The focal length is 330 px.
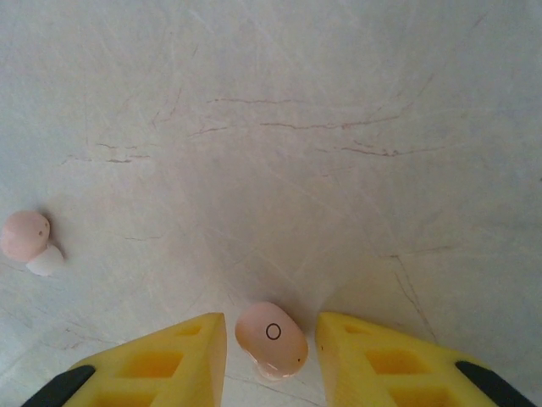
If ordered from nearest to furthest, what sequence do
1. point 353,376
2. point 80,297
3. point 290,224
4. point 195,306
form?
1. point 353,376
2. point 290,224
3. point 195,306
4. point 80,297

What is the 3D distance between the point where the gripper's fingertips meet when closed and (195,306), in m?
0.03

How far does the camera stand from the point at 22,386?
0.23 m

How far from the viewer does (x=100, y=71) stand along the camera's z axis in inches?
3.49

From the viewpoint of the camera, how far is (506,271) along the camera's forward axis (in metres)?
0.07

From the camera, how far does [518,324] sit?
6.9cm

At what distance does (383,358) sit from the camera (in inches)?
2.76

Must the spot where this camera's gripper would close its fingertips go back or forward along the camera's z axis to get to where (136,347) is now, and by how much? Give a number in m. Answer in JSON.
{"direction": "back", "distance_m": 0.022}

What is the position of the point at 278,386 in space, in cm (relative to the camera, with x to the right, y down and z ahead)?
(0.4, 6.1, 11.1)

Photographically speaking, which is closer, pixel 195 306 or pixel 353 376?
pixel 353 376

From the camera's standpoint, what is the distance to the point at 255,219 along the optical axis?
87 millimetres

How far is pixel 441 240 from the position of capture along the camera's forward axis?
6.9cm

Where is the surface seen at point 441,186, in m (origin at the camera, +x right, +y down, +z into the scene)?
(0.034, -0.003, 0.065)

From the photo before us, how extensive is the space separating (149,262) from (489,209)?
3.86 inches

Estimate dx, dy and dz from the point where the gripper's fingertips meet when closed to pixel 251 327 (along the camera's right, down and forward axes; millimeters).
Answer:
(-6, -2, -5)

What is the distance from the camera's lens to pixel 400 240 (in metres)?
0.07

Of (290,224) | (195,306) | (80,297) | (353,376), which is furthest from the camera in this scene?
(80,297)

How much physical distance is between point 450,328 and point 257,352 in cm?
4.7

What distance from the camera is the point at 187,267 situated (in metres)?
0.10

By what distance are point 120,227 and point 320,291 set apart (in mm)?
70

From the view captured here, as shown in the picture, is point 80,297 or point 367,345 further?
point 80,297

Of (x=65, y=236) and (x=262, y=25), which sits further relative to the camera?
(x=65, y=236)

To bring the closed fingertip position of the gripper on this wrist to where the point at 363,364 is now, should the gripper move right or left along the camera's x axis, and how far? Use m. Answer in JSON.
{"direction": "right", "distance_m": 0.017}

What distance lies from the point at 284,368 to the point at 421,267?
4.3 centimetres

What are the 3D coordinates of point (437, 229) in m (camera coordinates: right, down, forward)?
(0.035, 0.005, 0.068)

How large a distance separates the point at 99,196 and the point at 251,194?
58mm

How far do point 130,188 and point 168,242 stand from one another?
20mm
